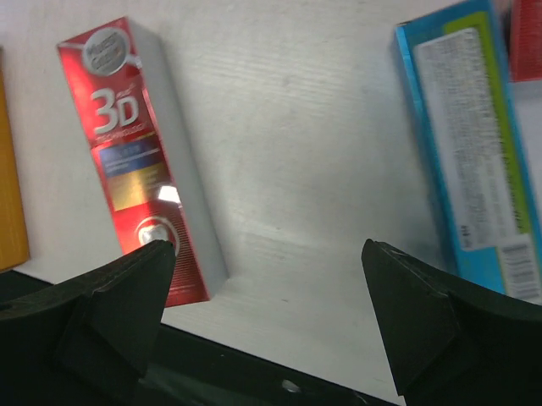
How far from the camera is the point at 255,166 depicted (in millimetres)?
247

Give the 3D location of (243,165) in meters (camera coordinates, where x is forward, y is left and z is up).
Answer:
(0.249, 0.019, 0.027)

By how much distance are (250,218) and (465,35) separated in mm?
174

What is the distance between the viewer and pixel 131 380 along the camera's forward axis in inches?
4.32

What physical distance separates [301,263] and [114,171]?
0.15m

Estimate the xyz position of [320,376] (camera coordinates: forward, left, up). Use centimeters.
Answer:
(26.4, -4.1, -14.0)

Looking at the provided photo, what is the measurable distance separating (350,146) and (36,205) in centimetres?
27.1

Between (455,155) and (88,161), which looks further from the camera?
(88,161)

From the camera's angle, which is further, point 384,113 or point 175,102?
point 175,102

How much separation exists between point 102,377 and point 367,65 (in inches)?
8.71

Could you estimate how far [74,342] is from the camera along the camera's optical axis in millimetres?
78

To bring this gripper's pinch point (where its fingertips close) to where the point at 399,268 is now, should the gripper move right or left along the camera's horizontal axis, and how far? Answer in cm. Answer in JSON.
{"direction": "right", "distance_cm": 4.6}

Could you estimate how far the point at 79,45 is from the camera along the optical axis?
217mm

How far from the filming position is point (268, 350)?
0.27 meters

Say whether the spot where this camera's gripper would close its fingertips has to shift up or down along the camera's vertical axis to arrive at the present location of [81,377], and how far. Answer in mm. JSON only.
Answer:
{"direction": "down", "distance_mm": 24}

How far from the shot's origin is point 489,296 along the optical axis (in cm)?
8.2

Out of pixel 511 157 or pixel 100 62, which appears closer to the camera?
pixel 511 157

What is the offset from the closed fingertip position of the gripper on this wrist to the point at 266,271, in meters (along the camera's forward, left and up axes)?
(0.110, -0.001, -0.035)

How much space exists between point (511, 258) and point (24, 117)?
1.219 ft

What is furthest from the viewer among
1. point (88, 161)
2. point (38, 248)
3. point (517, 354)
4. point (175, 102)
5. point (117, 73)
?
point (38, 248)

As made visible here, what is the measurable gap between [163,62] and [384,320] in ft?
0.75

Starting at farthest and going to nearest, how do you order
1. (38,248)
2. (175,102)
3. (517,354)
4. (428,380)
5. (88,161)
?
(38,248) → (88,161) → (175,102) → (428,380) → (517,354)

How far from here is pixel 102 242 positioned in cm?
28.4

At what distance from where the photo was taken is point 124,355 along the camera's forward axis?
0.10 meters

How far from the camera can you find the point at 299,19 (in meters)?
0.23

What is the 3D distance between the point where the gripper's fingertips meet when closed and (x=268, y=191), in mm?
103

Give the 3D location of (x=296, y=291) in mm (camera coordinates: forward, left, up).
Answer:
(257, -21, -69)
